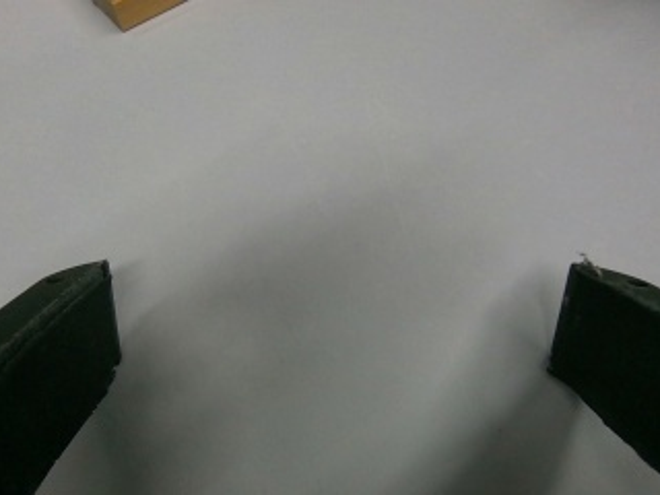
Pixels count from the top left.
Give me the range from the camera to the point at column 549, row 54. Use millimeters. 149 mm.
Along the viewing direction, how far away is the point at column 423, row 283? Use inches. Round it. 4 in.
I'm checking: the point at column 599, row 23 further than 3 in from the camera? Yes.
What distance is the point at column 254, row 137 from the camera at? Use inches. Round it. 5 in.
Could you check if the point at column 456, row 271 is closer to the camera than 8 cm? No.
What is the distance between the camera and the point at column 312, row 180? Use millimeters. 123 mm.
